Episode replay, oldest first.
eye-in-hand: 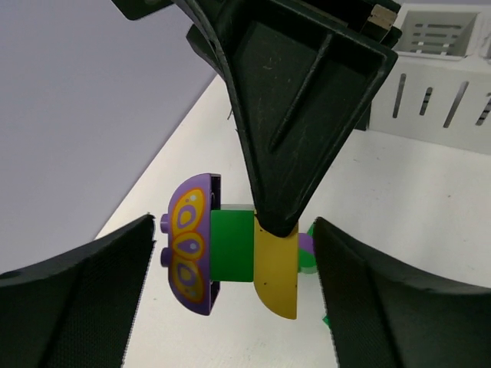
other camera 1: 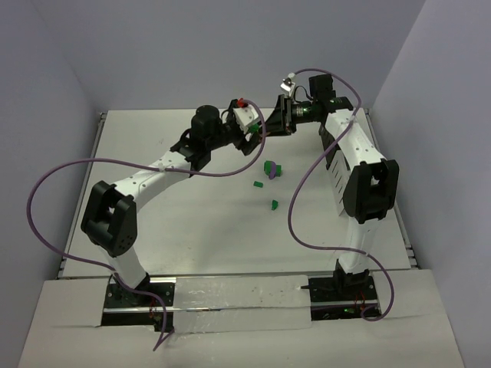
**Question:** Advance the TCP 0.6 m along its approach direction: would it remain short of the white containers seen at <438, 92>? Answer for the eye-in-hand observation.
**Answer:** no

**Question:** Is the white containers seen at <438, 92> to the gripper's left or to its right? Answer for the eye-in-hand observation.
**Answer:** right

